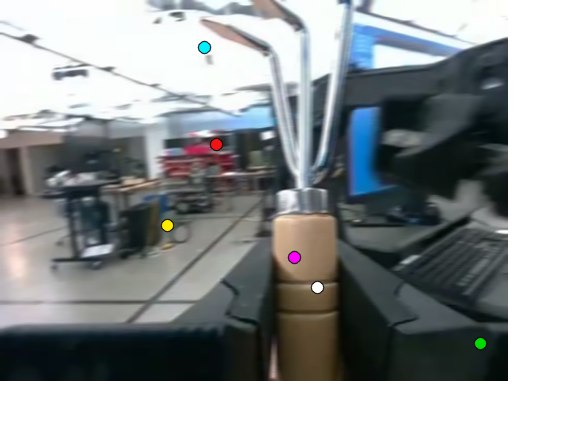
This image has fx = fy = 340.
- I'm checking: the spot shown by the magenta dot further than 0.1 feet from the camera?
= yes
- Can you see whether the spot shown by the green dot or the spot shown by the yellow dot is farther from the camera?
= spot shown by the yellow dot
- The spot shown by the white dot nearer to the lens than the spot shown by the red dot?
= yes
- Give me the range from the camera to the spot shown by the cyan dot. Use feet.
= 18.1
